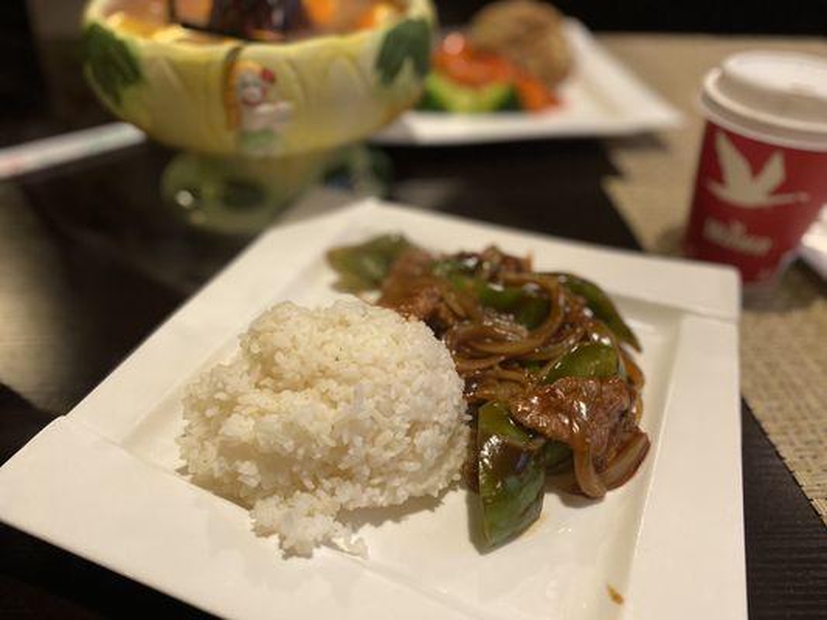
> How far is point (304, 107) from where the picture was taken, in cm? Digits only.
58.8
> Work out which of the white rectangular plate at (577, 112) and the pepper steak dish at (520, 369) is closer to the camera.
pepper steak dish
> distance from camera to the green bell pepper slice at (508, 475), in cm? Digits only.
46.3
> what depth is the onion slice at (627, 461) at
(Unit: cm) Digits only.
48.7
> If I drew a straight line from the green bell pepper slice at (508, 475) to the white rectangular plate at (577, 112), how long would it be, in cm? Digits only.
40.3
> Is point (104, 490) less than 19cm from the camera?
no
